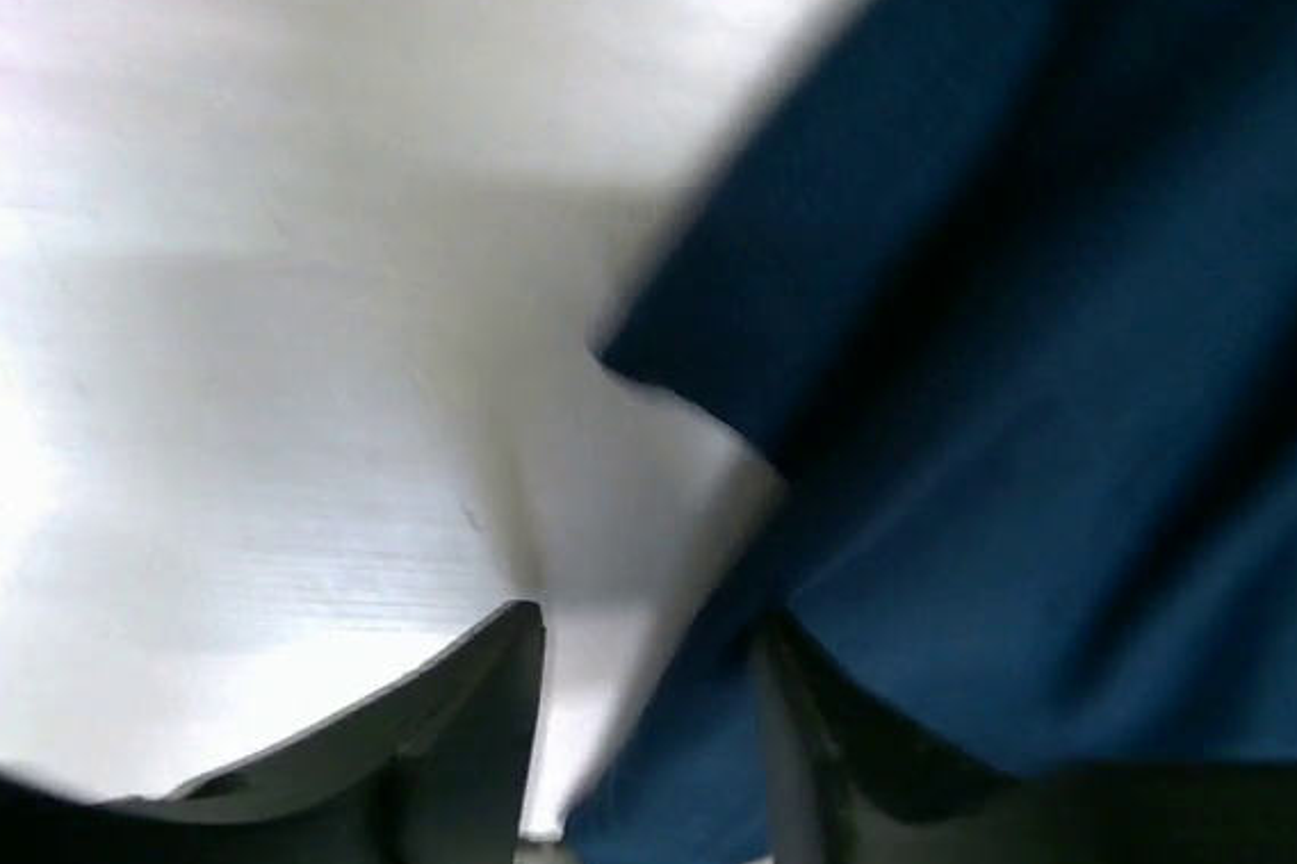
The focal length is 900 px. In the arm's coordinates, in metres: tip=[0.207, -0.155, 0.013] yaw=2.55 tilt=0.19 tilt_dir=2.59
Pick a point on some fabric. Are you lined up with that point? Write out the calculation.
Fabric: at (1049, 292)
Spot straight below the gripper: (638, 597)
Gap right in the picture ≈ 0.050 m
Gap up in the picture ≈ 0.062 m
Picture right, in the arm's axes = (cos(yaw), sin(yaw)) = (cos(2.55), sin(2.55)) = (-0.830, 0.558)
Picture up, in the arm's axes = (-sin(yaw), cos(yaw)) = (-0.558, -0.830)
Move = gap right · picture right + gap up · picture up = 0.050 · (-0.830, 0.558) + 0.062 · (-0.558, -0.830) = (-0.076, -0.024) m
Target = tip + move = (0.207, -0.155) + (-0.076, -0.024) = (0.131, -0.179) m
Length of the move = √((-0.076)² + (-0.024)²) = 0.080 m
Lined up (within 0.02 m)? 0.080 ≥ 0.02, so no
